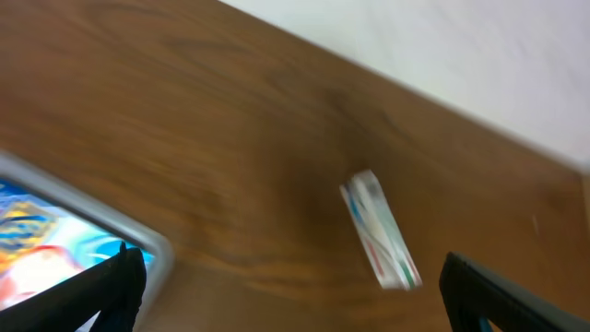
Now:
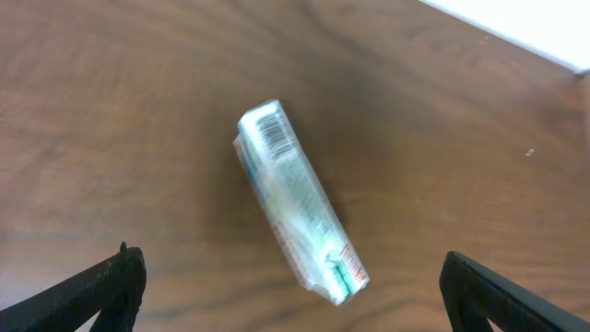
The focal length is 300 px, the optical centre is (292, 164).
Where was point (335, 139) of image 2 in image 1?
[399, 199]
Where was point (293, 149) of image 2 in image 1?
[383, 201]
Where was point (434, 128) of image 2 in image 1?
[464, 199]
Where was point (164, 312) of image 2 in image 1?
[302, 284]
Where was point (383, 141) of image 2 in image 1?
[429, 204]
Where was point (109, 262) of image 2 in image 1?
on the gripper
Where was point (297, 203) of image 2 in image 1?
[384, 230]
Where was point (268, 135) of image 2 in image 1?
[370, 191]
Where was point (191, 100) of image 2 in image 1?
[320, 167]
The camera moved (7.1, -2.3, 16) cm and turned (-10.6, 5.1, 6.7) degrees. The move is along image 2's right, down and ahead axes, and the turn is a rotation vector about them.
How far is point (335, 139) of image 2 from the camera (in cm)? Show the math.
Same point in image 1: (399, 199)
Lens distortion: small
With the camera's turn undone = (399, 199) rotated by (10.6, -5.1, -6.7) degrees = (370, 132)
Shift in x = 370 - 335 = 35 px
Pixels from centre = 370 - 292 = 78 px
Depth = (focal length · move right - pixels from centre · move ahead) / shift = (300 · 7.1 - 78 · 16) / 35 = (2130 - 1248) / 35 = 882 / 35 = 25.2 cm
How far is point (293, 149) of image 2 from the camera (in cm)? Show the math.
Same point in image 1: (383, 201)
Lens distortion: small
With the camera's turn undone = (383, 201) rotated by (10.6, -5.1, -6.7) degrees = (355, 136)
Shift in x = 355 - 293 = 62 px
Pixels from centre = 355 - 292 = 63 px
Depth = (focal length · move right - pixels from centre · move ahead) / shift = (300 · 7.1 - 63 · 16) / 62 = (2130 - 1008) / 62 = 1122 / 62 = 18.1 cm
